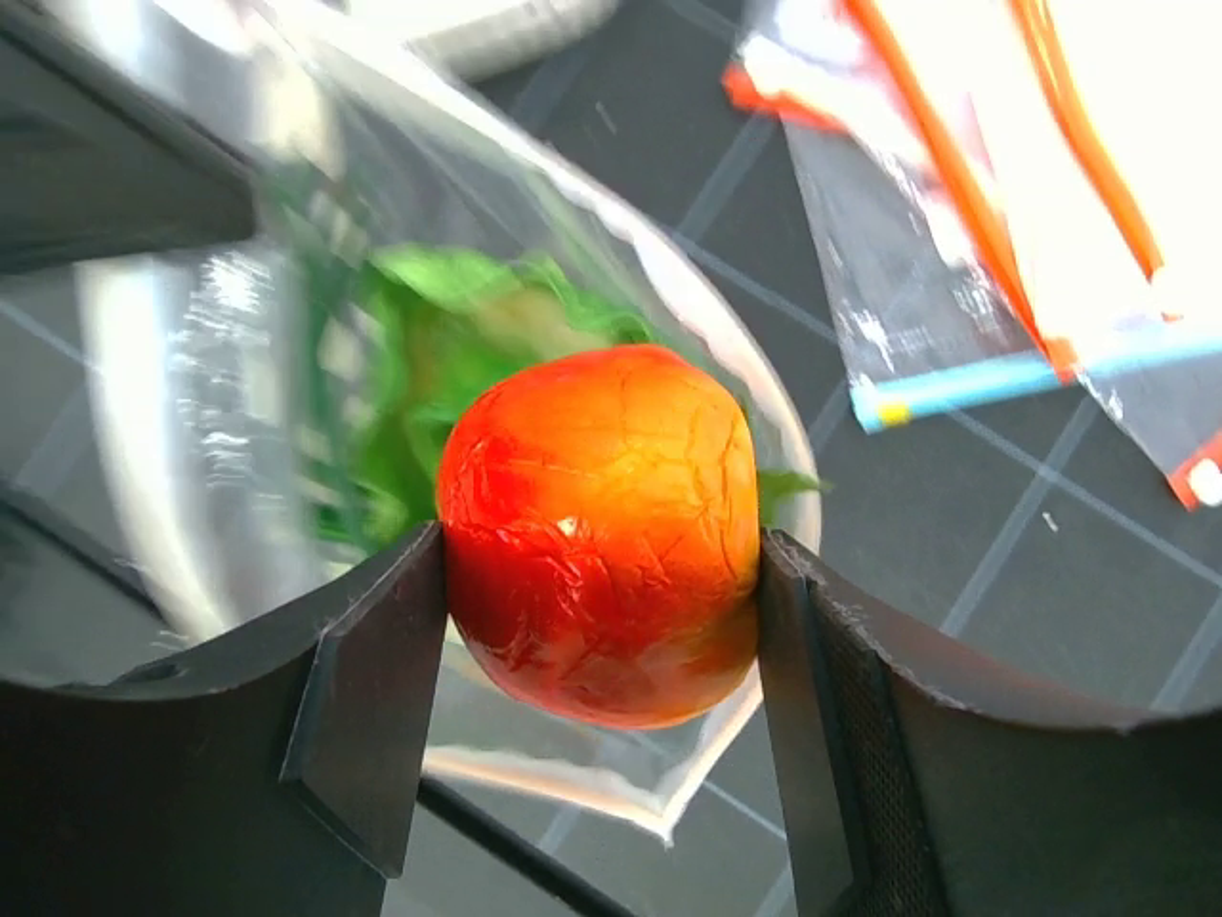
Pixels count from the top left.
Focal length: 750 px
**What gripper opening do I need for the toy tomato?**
2.2 inches

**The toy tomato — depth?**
4.8 inches

